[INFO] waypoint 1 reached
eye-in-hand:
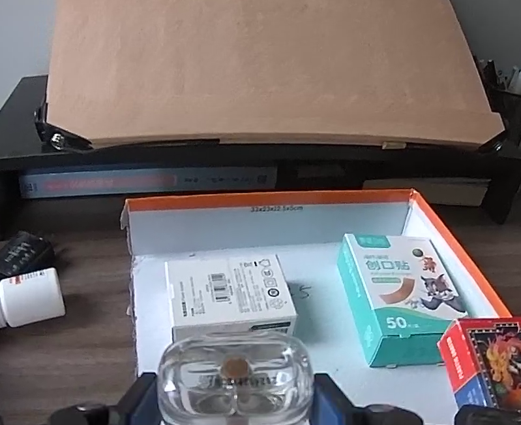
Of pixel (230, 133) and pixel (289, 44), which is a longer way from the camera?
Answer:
pixel (289, 44)
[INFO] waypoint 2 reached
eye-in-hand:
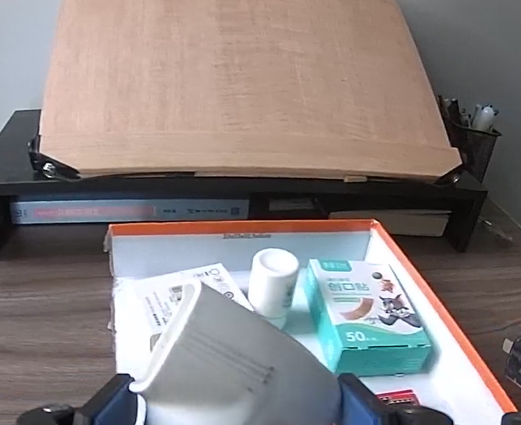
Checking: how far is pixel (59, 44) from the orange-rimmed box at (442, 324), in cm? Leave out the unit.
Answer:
41.0
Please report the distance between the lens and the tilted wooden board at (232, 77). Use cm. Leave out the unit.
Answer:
44.0
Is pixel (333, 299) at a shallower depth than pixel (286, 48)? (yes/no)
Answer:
yes
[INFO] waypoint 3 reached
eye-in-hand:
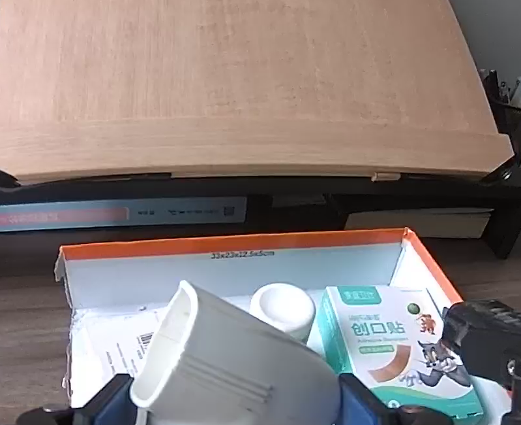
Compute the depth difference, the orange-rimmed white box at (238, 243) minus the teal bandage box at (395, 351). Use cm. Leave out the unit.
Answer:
4.4
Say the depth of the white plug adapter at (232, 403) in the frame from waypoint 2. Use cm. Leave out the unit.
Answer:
11.5
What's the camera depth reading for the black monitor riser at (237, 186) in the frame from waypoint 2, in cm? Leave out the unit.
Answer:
39.9
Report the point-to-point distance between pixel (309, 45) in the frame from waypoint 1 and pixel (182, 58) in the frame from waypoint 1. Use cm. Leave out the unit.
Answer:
10.9
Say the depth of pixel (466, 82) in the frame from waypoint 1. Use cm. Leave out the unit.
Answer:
42.7
